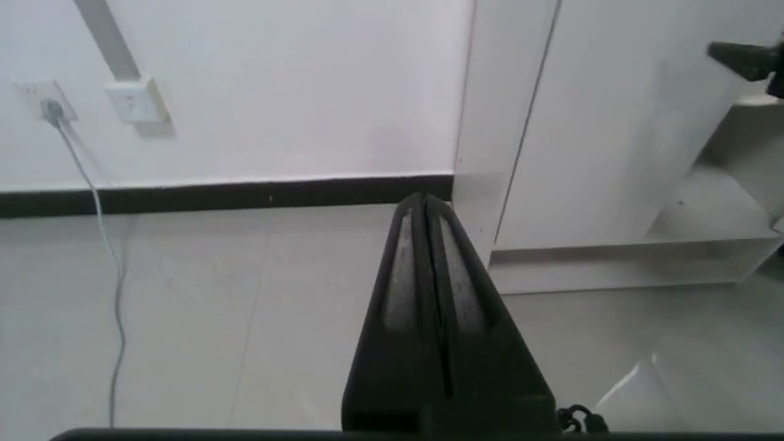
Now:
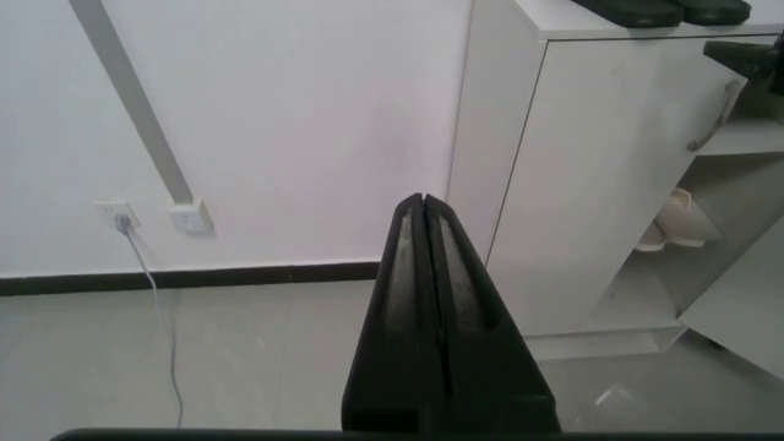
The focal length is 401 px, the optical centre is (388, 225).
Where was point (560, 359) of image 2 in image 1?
[610, 289]
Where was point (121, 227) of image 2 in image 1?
[50, 115]
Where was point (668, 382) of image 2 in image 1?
[756, 321]
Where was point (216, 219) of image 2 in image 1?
[172, 109]
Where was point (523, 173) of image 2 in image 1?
out of view
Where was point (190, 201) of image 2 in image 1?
[136, 77]
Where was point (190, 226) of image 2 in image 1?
[138, 112]
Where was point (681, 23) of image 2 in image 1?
out of view
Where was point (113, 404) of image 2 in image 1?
[32, 344]
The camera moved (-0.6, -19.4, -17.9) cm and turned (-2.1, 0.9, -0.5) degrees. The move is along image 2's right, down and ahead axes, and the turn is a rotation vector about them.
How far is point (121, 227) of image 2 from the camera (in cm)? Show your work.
In image 1: (50, 115)
Lens distortion: small
Corrected for the turn = (50, 115) rotated by (2.1, -0.9, 0.5) degrees = (36, 94)
Parallax in y = 94 - 227 = -133 px
Pixels from centre = 94 - 225 = -131 px
Depth = (focal length * move down - pixels from centre * move ahead) / parallax = (401 * (-19.4) - (-131) * (-17.9)) / (-133) = (-7779.4 - 2344.9) / (-133) = -10124.3 / (-133) = 76.1 cm
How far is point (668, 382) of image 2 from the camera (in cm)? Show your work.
In image 1: (756, 321)
Lens distortion: too large to triangulate
Estimated depth: about 82.6 cm
